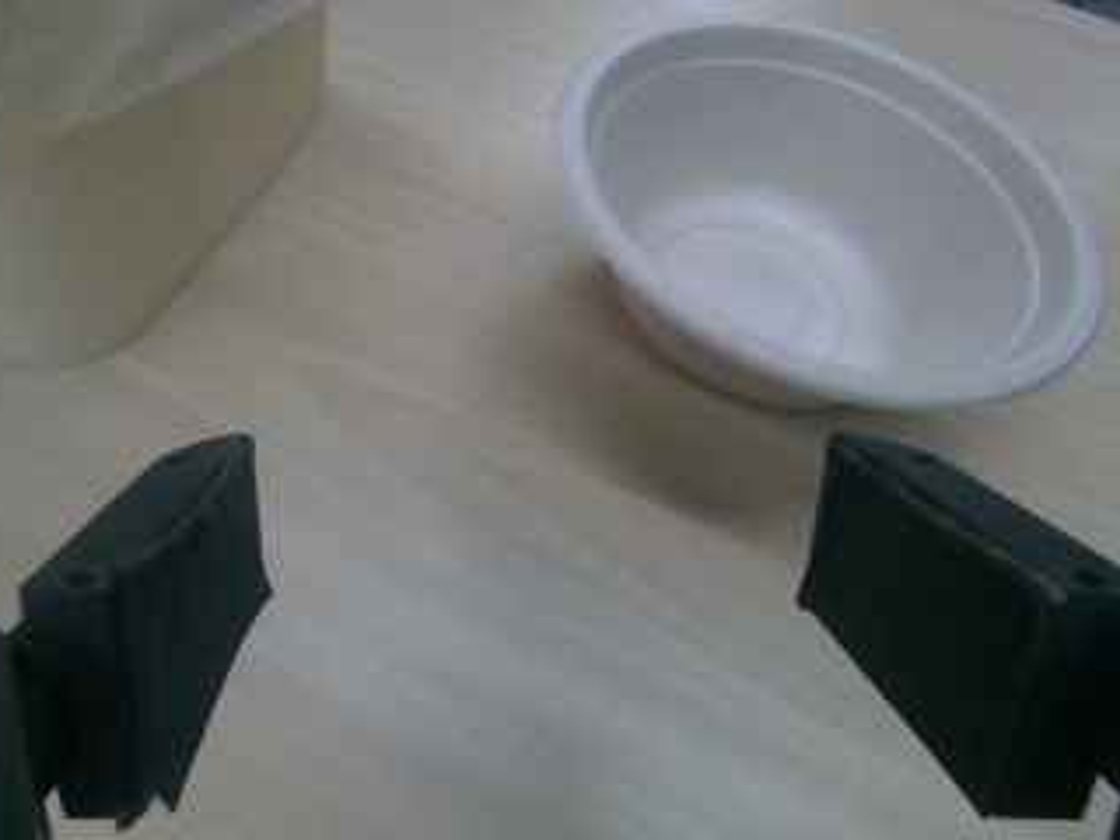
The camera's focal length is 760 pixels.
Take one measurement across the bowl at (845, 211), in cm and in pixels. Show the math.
True size ≈ 12.6 cm
Edges: (569, 183), (1099, 264)
Size in pixels = sqrt((1099 - 569)^2 + (264 - 183)^2) = 536 px
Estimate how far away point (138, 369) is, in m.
0.18
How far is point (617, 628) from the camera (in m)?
0.17
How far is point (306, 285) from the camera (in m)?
0.20
